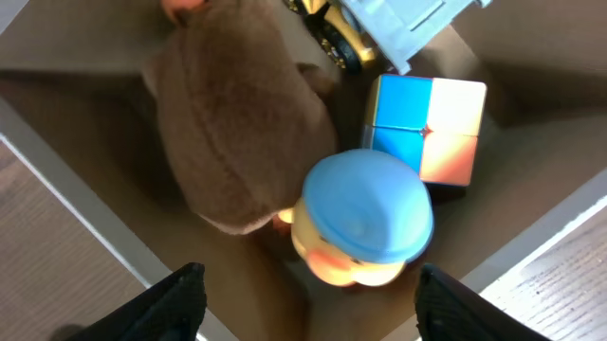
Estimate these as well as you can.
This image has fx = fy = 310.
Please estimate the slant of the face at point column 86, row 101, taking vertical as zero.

Around 4 deg.

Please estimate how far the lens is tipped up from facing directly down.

Around 10 deg.

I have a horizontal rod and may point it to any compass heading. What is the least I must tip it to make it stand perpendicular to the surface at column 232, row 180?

Around 84 deg.

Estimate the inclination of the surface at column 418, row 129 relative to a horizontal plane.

Around 4 deg.

